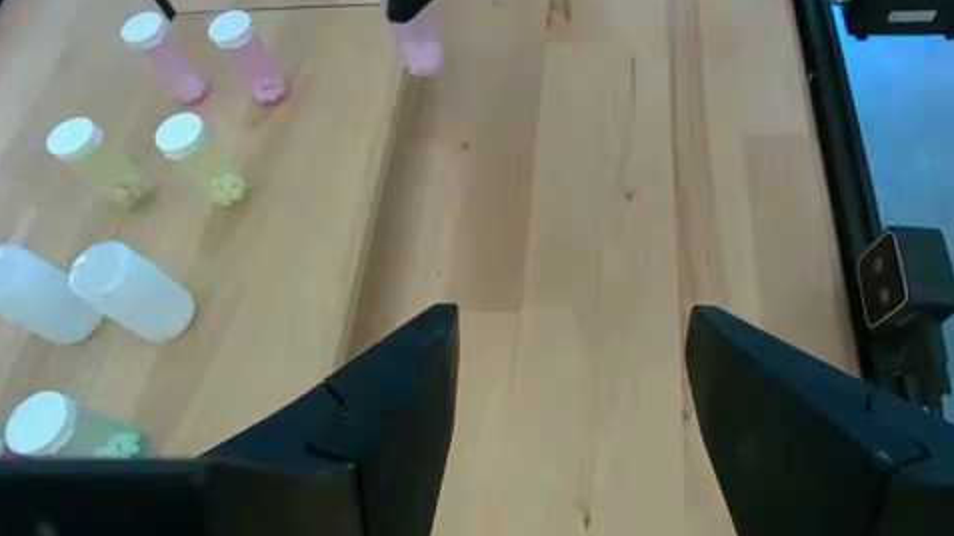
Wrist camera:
> Which direction, right or left, would you tug the pink bottle seen at (145,33) to get it farther from the middle of the image?
Left
> Advising a photographer using on-camera flash on two matching objects: which risks being underexposed, the white cap seen at (43,417) or the pink bottle seen at (145,33)?
The pink bottle
